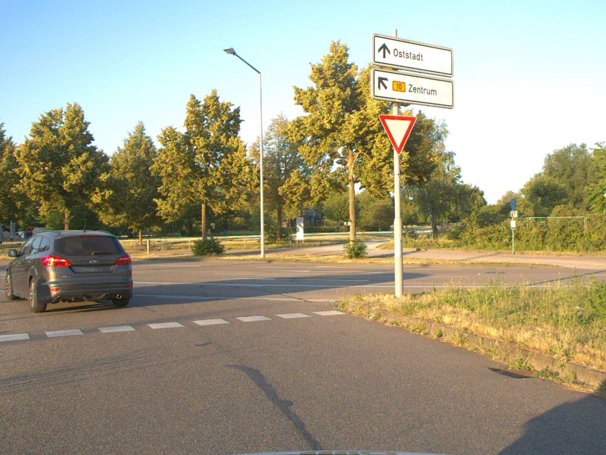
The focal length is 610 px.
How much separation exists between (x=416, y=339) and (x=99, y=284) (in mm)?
5771

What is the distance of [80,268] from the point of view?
427 inches

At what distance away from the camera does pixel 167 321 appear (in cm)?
1036

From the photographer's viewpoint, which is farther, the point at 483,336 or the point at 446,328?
the point at 446,328

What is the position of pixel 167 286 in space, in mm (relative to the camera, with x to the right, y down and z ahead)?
(-3834, 1595, 17474)

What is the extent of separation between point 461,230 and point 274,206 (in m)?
13.0

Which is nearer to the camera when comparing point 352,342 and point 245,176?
point 352,342

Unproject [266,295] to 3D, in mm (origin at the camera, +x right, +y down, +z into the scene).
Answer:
(-858, 1524, 14511)

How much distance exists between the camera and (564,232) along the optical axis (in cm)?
3395

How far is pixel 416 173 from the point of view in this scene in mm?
31329

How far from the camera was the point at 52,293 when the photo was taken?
10.6 meters

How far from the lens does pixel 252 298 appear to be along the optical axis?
13508 millimetres

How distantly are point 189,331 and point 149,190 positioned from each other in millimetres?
38417

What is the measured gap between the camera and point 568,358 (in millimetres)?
6360

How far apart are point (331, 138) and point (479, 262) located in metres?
8.84

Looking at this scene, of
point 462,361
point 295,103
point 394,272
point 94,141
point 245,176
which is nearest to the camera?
point 462,361

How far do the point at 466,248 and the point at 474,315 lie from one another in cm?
2727

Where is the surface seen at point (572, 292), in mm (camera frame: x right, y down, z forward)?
(4318, 994, 9717)

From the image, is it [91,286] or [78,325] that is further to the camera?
[91,286]

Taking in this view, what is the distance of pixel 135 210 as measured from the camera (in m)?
46.3

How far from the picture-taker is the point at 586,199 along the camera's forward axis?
34834 mm

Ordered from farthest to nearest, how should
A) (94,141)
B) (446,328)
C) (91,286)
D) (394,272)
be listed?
1. (94,141)
2. (394,272)
3. (91,286)
4. (446,328)

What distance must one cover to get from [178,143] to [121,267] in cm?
2328
